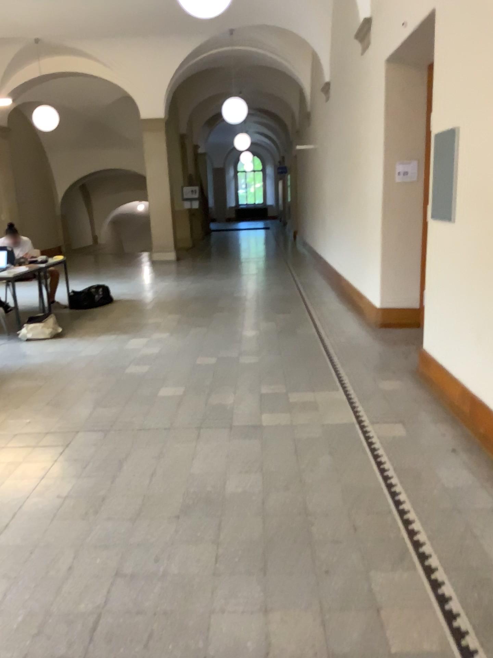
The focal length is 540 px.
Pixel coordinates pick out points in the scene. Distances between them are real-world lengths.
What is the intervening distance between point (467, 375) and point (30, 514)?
265 centimetres

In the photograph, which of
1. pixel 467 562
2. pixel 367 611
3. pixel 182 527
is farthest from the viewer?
pixel 182 527

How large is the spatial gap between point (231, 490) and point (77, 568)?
32.8 inches

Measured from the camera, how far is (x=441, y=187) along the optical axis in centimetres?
364

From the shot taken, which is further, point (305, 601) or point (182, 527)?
point (182, 527)

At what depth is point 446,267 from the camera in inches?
146

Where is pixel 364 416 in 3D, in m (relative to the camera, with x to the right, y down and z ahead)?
(0.80, 0.64, 3.62)

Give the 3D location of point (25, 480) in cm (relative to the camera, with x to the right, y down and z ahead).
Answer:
(-119, 86, 291)

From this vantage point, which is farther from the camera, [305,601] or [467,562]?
[467,562]

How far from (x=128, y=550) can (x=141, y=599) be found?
1.01ft

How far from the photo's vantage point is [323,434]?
3.37 meters

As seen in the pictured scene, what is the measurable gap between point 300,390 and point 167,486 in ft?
5.16

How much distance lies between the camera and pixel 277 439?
3.31 metres

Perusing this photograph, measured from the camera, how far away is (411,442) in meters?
3.21

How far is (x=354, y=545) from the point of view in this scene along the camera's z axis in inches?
90.1

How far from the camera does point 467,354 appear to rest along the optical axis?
341 cm

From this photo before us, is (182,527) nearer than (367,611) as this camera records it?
No

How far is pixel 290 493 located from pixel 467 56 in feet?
8.95

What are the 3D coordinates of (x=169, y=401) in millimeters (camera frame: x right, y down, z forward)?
(-565, 588, 4000)

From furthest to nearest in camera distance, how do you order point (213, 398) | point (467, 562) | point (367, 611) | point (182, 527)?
point (213, 398) > point (182, 527) > point (467, 562) > point (367, 611)

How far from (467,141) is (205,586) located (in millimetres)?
2888

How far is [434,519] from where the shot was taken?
7.99 ft

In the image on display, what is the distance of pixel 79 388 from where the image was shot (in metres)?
4.34
